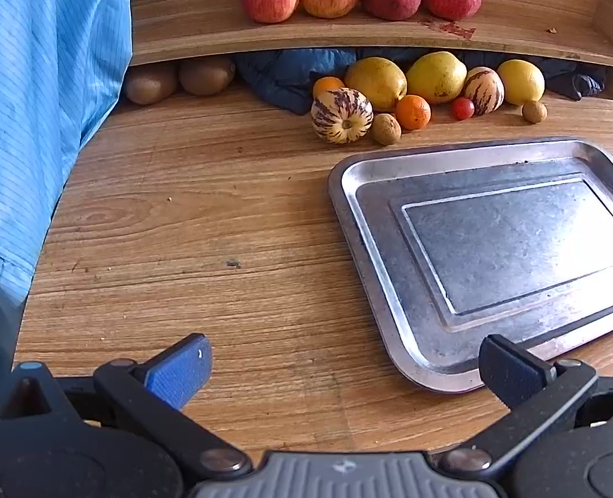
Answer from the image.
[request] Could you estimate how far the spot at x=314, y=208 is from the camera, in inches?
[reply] It's roughly 12.3 in from the lens.
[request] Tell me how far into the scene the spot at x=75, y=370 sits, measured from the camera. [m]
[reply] Its depth is about 0.226 m.
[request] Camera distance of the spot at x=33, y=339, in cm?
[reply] About 23.7 cm from the camera.
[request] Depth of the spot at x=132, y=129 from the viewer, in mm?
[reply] Its depth is about 384 mm.
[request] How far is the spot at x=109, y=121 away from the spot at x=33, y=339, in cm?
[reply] My estimate is 25.2 cm.
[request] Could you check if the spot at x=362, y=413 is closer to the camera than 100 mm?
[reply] No.
